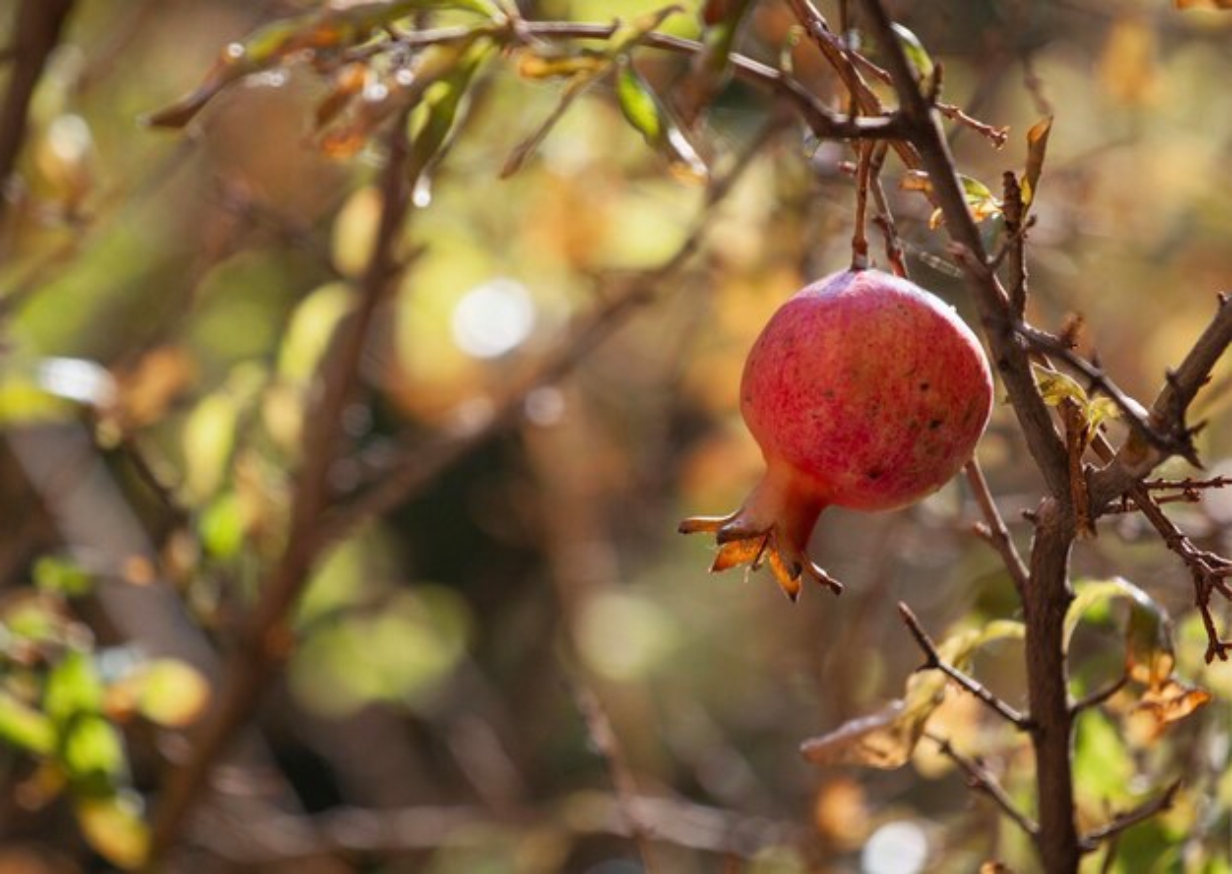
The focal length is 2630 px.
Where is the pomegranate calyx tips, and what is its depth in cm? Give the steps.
Pixel: (760, 552)
Opposite edges: (685, 520), (841, 589)
Apparent span = √((841 − 685)² + (589 − 520)²) = 171 px
Actual span ≈ 4.4 cm
Depth = focal length × actual span ÷ apparent span = 2630 × 4.4 ÷ 171 = 67.7 cm
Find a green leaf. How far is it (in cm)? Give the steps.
Pixel: (441, 115)
Opposite edges: (416, 199), (479, 42)
Apparent span = √((479 − 416)² + (199 − 42)²) = 169 px
Actual span ≈ 4.6 cm
Depth = focal length × actual span ÷ apparent span = 2630 × 4.6 ÷ 169 = 71.6 cm
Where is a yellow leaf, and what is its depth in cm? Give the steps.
Pixel: (115, 827)
Opposite edges: (89, 798), (144, 863)
Apparent span = √((144 − 89)² + (863 − 798)²) = 85 px
Actual span ≈ 3.4 cm
Depth = focal length × actual span ÷ apparent span = 2630 × 3.4 ÷ 85 = 105.2 cm
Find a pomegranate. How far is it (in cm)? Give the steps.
Pixel: (851, 416)
Opposite edges: (725, 569), (937, 298)
Apparent span = √((937 − 725)² + (569 − 298)²) = 344 px
Actual span ≈ 8.6 cm
Depth = focal length × actual span ÷ apparent span = 2630 × 8.6 ÷ 344 = 65.8 cm
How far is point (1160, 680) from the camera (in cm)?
71.0
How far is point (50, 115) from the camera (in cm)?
113.7
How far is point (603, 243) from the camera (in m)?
1.32
